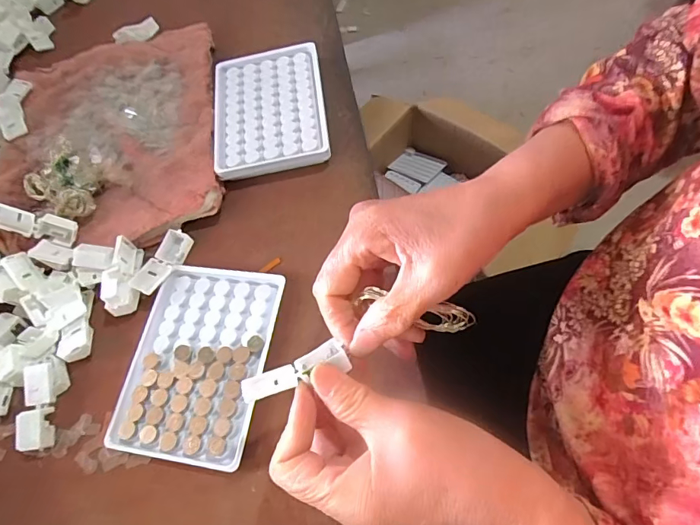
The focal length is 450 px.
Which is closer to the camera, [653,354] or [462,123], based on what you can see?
[653,354]

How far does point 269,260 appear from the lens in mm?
338

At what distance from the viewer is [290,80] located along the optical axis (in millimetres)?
399

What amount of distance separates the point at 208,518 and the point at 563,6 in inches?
67.38

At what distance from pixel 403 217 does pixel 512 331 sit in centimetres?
37.9

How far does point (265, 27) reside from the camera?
469 millimetres

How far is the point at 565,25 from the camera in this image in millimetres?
1387

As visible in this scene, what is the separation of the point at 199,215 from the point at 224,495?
0.200 m

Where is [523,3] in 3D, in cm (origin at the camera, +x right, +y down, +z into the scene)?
(55.9, -83.3, 145.0)

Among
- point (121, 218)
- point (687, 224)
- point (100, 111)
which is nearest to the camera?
point (687, 224)

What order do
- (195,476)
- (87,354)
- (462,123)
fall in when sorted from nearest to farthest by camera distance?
(195,476), (87,354), (462,123)

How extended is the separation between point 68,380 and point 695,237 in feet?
1.283

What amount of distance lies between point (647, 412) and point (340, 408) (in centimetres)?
16.0

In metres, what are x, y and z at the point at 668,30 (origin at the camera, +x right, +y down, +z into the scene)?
(0.204, -0.149, 0.288)

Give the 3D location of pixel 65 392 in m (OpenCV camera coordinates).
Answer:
(-0.201, 0.092, 0.318)

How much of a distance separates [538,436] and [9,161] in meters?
0.522

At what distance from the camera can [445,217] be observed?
223 millimetres

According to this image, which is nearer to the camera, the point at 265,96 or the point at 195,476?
the point at 195,476

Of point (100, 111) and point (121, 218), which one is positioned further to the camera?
point (100, 111)

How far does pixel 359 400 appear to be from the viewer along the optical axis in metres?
0.217

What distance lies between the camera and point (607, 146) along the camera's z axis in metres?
0.256

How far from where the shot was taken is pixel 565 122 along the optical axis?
0.263 m

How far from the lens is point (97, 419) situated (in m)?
0.307
